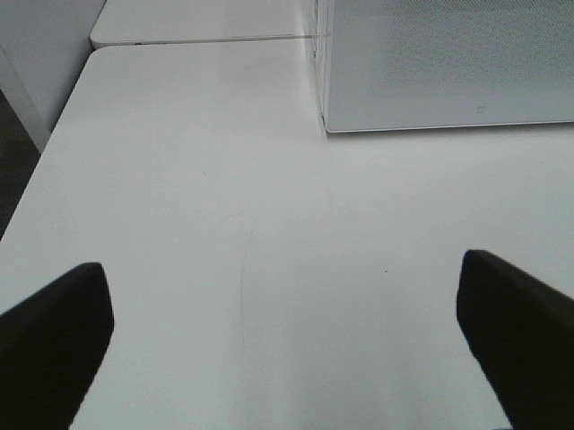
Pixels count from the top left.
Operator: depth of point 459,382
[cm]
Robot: 35.7 cm
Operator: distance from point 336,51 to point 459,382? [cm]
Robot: 31.9 cm
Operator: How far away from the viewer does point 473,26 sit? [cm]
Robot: 42.9 cm
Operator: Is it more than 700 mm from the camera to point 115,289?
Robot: Nope
